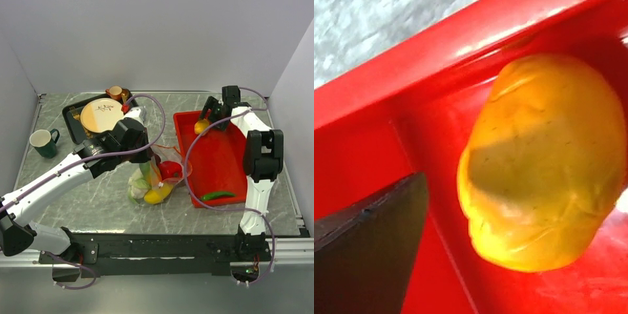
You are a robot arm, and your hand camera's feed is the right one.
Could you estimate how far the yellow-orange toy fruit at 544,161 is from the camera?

I'd estimate 137 mm.

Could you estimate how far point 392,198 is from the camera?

I'd estimate 125 mm.

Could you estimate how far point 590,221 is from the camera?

I'd estimate 144 mm.

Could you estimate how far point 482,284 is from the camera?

I'd estimate 262 mm.

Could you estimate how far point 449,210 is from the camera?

I'd estimate 254 mm.

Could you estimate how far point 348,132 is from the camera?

I'd estimate 228 mm.

